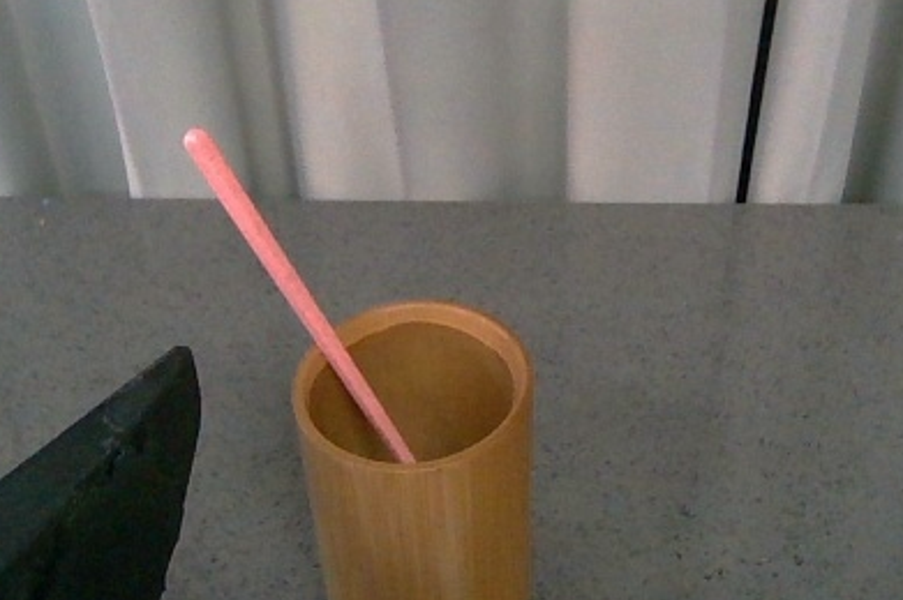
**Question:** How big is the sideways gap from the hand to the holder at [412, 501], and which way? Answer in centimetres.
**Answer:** Left: 3.0 centimetres

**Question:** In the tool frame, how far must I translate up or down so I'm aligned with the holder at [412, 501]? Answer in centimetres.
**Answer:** Down: 16.0 centimetres

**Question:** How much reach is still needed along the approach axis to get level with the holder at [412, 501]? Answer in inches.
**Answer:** Approximately 4.6 inches

